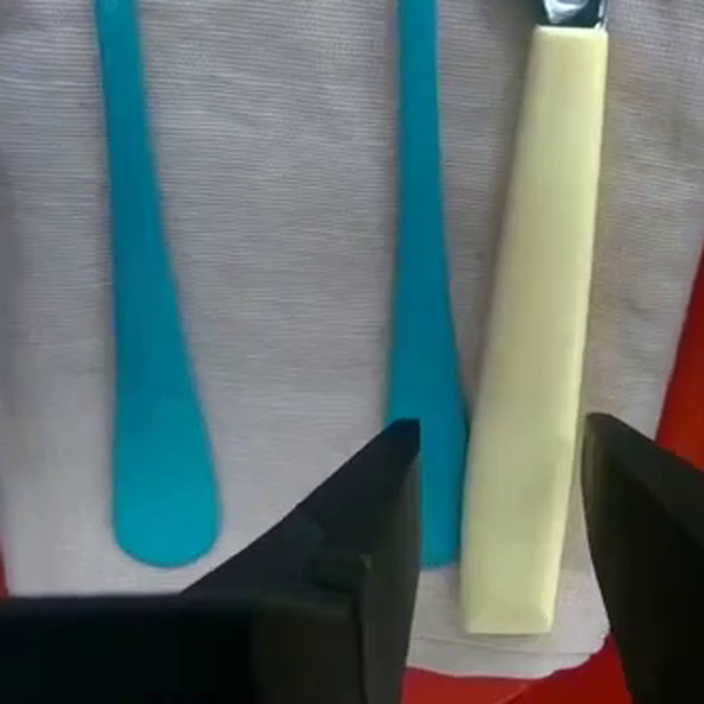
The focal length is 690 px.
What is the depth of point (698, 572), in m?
0.064
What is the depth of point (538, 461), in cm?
12.0
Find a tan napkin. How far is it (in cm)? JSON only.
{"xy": [279, 193], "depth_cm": 10.7}
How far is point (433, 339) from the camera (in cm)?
11.6
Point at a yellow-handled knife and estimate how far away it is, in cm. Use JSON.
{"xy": [538, 345], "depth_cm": 11.3}
